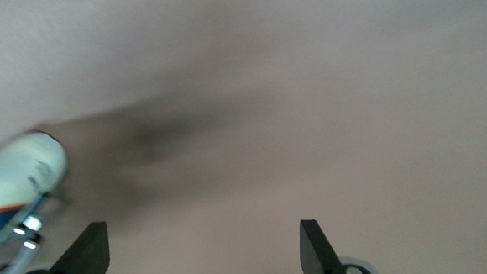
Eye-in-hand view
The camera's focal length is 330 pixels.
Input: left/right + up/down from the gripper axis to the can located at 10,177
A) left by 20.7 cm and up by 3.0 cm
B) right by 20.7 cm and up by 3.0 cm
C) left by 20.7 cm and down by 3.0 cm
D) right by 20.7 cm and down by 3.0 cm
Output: C)
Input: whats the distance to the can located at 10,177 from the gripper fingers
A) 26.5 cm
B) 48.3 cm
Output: A)
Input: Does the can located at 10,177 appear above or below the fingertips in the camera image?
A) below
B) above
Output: B)
